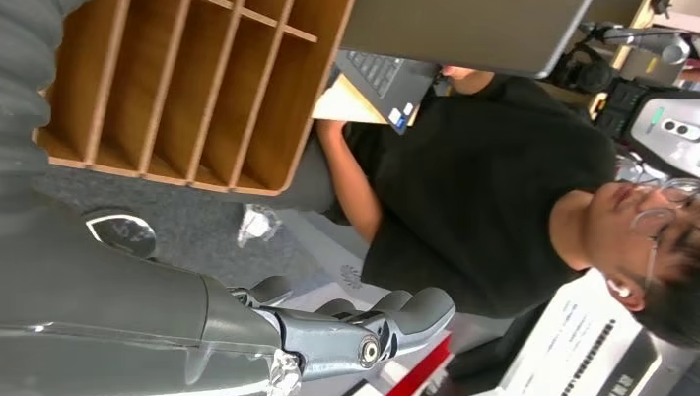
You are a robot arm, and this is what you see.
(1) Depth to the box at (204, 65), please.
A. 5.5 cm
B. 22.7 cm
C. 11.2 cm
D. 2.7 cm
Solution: B. 22.7 cm
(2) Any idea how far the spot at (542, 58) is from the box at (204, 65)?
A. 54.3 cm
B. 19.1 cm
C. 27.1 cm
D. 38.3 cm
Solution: B. 19.1 cm
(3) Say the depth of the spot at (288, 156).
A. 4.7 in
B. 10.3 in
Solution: B. 10.3 in
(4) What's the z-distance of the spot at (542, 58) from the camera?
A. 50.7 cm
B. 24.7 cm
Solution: B. 24.7 cm
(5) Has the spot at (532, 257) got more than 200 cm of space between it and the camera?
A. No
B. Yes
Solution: A. No
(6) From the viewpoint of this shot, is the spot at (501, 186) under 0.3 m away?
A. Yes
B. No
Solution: B. No
